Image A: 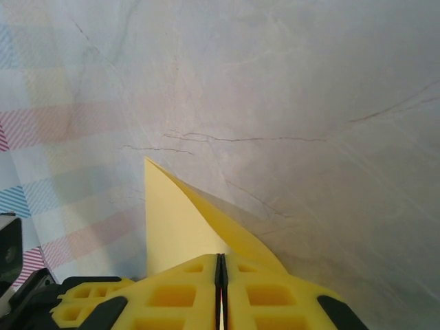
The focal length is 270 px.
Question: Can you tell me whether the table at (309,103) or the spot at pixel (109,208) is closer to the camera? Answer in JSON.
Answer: {"result": "table at (309,103)"}

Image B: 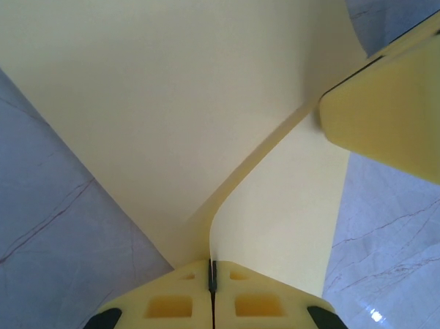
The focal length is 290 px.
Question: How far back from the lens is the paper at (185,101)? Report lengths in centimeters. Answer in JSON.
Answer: {"result_cm": 8.1}

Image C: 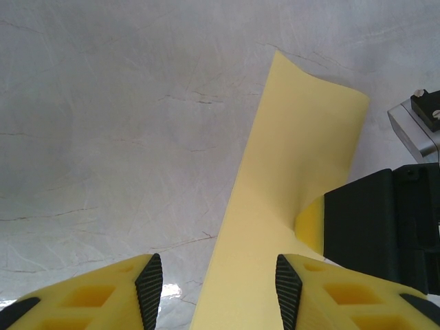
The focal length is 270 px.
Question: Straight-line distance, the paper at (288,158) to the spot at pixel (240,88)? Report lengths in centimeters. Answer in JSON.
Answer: {"result_cm": 6.4}

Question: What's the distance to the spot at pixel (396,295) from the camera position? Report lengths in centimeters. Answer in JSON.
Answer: {"result_cm": 6.1}

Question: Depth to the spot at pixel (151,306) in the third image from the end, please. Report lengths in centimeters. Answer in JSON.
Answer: {"result_cm": 6.1}

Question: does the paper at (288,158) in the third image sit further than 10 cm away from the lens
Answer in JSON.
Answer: {"result": true}

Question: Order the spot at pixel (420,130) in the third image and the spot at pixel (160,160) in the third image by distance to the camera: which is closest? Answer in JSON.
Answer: {"result": "spot at pixel (160,160) in the third image"}

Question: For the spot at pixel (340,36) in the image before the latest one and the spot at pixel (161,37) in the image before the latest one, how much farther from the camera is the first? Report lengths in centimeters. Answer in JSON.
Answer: {"result_cm": 2.8}

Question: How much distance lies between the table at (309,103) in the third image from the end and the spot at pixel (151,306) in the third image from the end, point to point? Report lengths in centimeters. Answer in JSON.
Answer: {"result_cm": 6.2}

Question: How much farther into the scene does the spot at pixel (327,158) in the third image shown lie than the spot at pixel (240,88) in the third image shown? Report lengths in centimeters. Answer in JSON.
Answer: {"result_cm": 5.6}

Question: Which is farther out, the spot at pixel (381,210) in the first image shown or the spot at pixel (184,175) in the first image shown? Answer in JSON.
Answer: {"result": "spot at pixel (184,175) in the first image shown"}

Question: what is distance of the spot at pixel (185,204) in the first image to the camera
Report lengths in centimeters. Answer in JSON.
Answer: {"result_cm": 12.2}

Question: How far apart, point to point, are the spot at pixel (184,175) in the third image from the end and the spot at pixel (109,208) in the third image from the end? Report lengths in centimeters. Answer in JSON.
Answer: {"result_cm": 11.3}

